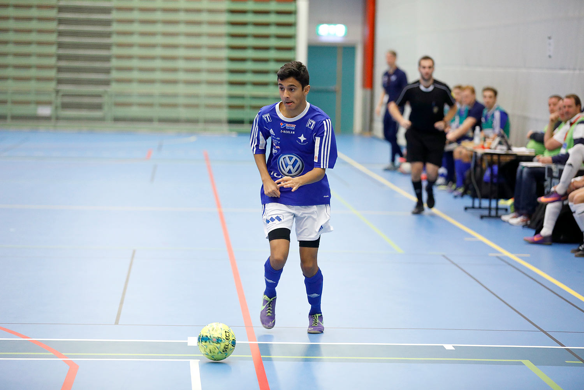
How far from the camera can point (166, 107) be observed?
4047 cm

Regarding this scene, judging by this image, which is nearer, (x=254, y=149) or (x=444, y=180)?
(x=254, y=149)

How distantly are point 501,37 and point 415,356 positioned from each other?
15.9 metres

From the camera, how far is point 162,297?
35.3 ft

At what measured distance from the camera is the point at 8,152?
28156mm

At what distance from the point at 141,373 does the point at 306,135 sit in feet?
6.37

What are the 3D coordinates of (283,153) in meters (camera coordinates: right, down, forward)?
(-0.06, -0.28, 8.81)

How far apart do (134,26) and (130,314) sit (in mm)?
31161

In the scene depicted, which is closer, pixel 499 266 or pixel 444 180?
pixel 499 266

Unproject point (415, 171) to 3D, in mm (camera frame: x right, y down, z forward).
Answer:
(1721, -323, 18078)

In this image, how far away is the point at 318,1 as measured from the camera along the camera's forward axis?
1634 inches

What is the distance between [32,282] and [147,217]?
18.1 feet

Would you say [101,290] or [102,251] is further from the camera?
[102,251]

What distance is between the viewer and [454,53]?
28.4 metres

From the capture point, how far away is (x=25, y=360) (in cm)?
807

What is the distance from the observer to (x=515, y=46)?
22.7 meters

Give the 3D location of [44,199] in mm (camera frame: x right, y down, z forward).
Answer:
(-3573, 65, 18750)

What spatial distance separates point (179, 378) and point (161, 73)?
3348cm

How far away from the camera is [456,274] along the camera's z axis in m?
12.7

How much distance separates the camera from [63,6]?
3962 centimetres

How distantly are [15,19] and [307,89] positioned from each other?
32.2m

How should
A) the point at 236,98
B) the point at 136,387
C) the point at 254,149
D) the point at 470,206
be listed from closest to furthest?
the point at 136,387 < the point at 254,149 < the point at 470,206 < the point at 236,98

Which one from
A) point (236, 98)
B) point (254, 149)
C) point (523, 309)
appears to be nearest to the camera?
point (254, 149)
